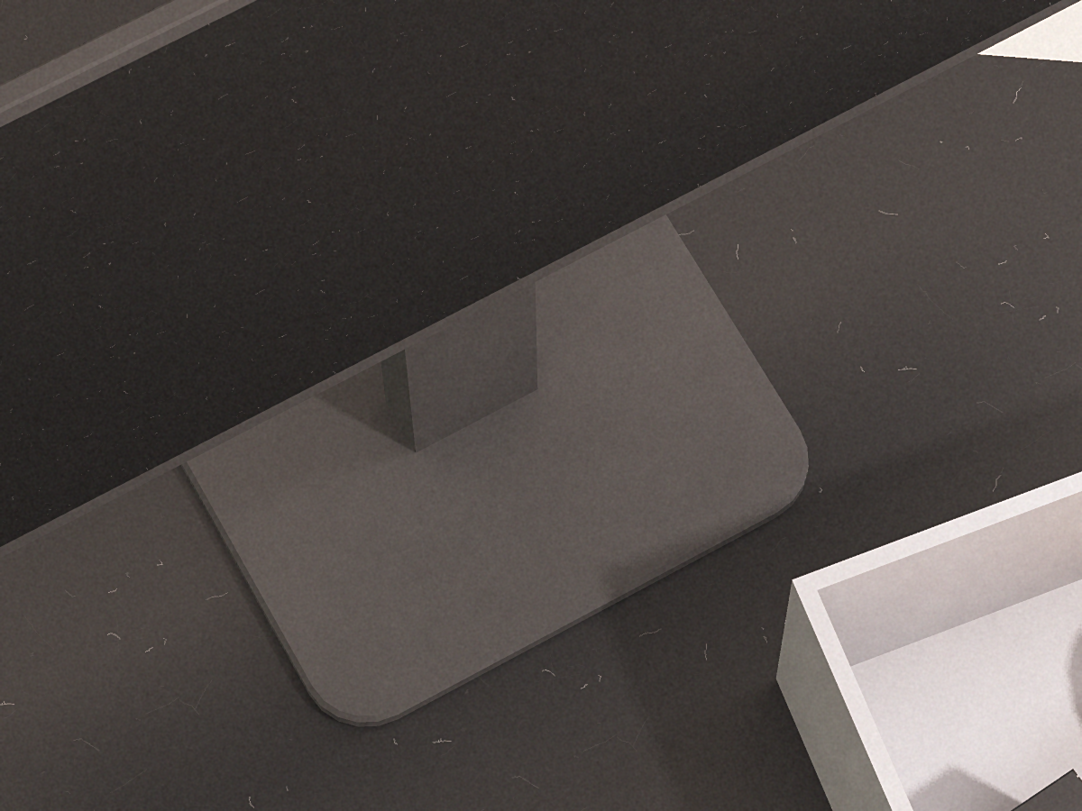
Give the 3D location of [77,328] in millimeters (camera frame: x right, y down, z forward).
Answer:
(-148, -25, 1265)

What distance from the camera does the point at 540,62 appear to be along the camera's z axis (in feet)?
4.17

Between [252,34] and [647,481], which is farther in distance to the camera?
[647,481]

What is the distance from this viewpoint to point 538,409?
5.134 ft

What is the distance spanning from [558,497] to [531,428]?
3.1 centimetres

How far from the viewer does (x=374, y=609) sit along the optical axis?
1.53m

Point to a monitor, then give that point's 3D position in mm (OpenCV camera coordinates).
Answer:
[422,240], at (-40, -56, 1349)

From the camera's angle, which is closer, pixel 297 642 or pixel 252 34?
pixel 252 34

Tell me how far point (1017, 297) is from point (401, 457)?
0.26 meters

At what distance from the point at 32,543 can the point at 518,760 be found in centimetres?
21.2

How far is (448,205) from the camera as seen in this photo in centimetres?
133.5

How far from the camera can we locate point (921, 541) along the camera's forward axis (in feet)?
4.68

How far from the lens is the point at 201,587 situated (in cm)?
155.0

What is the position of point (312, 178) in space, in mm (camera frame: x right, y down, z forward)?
(-73, -72, 1259)

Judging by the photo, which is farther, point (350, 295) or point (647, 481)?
point (647, 481)

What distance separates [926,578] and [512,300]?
18.5 cm

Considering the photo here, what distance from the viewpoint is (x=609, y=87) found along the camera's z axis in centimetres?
131.9

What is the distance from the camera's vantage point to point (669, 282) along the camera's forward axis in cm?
158.4
